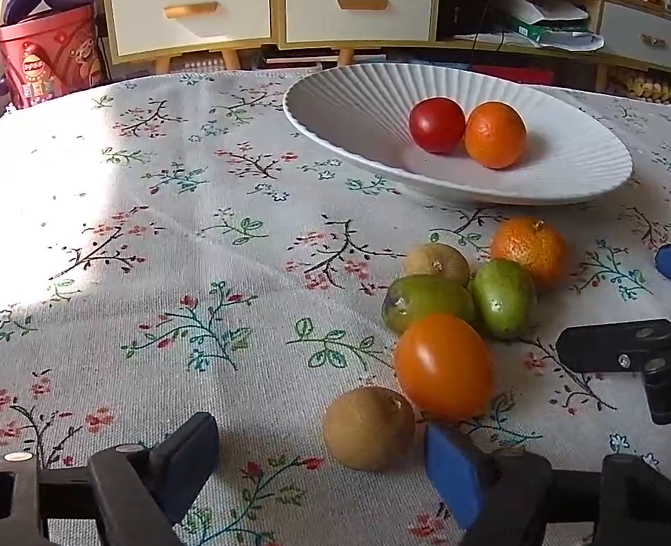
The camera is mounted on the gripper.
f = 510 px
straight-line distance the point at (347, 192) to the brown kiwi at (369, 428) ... 16.4 centimetres
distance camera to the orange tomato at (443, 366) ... 15.7 centimetres
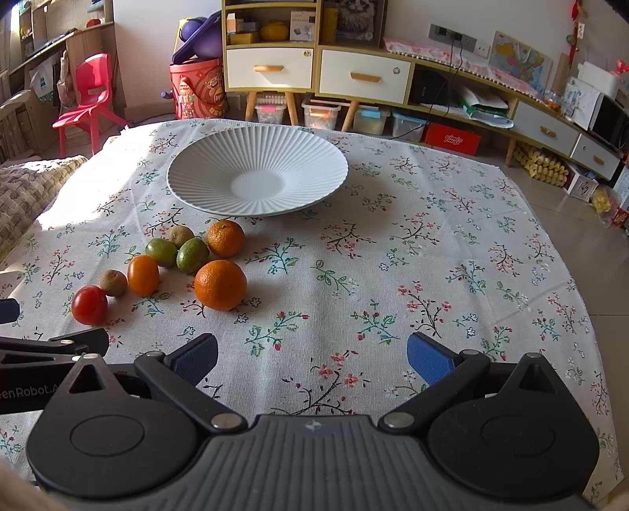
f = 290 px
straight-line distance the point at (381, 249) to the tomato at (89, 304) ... 28.3 centimetres
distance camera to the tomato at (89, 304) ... 19.5 centimetres
